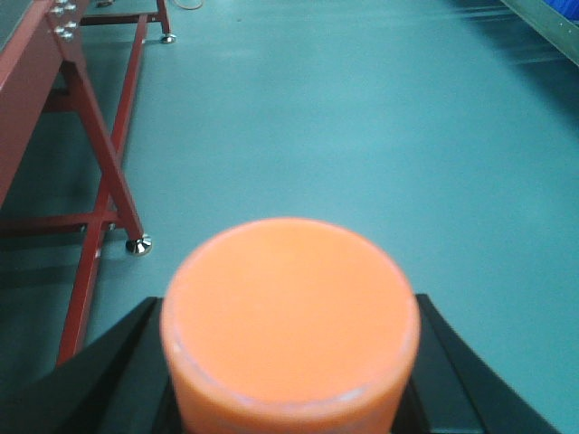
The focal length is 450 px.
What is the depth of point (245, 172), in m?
1.636
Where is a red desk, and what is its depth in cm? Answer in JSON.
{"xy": [99, 154], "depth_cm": 114.7}
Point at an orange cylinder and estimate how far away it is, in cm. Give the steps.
Position in the image: (289, 316)
Endpoints: (160, 325), (420, 325)
Size in the image = 420 - 160 = 260 px
Actual size ≈ 4.9 cm
Depth = focal length * actual size / size in the image = 450 * 4.9 / 260 = 8.5 cm
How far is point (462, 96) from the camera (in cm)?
192.7
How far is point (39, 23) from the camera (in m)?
0.776
